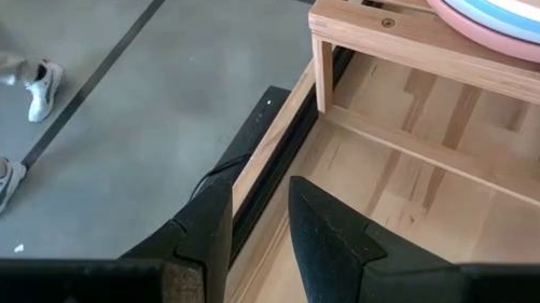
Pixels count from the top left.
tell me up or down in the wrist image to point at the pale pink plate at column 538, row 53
up
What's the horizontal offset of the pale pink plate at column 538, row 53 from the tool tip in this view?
right: 15.6 cm
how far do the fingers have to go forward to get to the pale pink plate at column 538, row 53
approx. 9.5 cm
